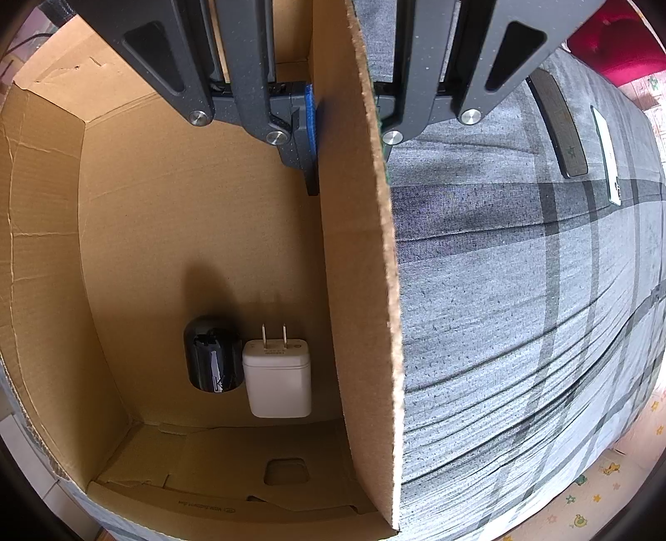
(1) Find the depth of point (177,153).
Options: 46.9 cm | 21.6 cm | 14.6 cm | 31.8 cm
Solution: 14.6 cm
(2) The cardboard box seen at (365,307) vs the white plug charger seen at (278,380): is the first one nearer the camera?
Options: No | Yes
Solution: Yes
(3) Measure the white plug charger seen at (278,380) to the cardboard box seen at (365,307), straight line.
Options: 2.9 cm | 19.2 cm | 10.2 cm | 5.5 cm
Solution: 10.2 cm
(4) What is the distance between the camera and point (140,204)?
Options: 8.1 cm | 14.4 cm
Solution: 14.4 cm
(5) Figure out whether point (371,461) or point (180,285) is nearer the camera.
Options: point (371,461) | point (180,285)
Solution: point (371,461)
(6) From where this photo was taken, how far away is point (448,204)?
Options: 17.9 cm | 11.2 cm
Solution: 17.9 cm
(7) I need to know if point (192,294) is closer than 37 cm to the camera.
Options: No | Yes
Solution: Yes
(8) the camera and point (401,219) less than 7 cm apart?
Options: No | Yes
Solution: No
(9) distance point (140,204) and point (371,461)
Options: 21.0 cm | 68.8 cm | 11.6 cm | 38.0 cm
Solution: 21.0 cm
